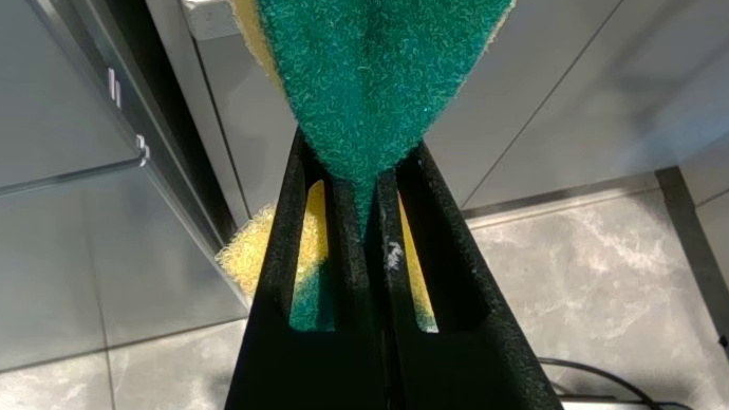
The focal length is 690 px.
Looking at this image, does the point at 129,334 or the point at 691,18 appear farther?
the point at 129,334

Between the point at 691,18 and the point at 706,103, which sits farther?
the point at 706,103

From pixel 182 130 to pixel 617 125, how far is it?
0.538 m

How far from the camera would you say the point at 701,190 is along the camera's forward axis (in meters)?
1.111

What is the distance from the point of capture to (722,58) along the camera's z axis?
68.1 cm

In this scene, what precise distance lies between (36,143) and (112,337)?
2.286 ft

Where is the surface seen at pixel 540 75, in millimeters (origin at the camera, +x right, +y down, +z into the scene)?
(152, -114, 609)

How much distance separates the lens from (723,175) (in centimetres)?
104.7

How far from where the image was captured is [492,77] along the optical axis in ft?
1.932

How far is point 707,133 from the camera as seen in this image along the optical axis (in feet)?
3.188

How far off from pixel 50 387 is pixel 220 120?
74.9cm

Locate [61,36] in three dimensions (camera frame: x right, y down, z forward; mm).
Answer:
(-120, -67, 257)

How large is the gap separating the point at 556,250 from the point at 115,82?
3.347 feet

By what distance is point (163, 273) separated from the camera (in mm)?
666

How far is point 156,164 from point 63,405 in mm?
800

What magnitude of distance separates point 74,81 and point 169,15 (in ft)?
0.337

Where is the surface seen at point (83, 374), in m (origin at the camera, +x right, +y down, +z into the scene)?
(-0.442, 0.266, 1.064)

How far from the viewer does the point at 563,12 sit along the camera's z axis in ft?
1.621

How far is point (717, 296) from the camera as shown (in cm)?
115.4

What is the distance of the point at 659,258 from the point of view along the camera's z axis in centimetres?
124.0
